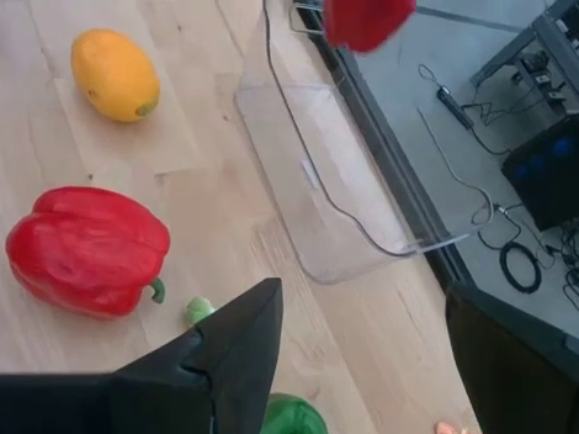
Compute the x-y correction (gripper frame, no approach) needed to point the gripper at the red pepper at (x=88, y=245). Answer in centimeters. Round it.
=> 15 to the left and 3 down
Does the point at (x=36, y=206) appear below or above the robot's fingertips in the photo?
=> above
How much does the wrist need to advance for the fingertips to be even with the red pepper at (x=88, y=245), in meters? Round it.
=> 0.11
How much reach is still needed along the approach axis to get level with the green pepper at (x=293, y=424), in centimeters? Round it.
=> 9
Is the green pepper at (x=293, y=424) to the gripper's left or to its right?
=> left
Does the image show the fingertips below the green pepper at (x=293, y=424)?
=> no
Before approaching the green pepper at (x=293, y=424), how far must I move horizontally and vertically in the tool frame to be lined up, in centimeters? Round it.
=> 3 to the left and 14 down
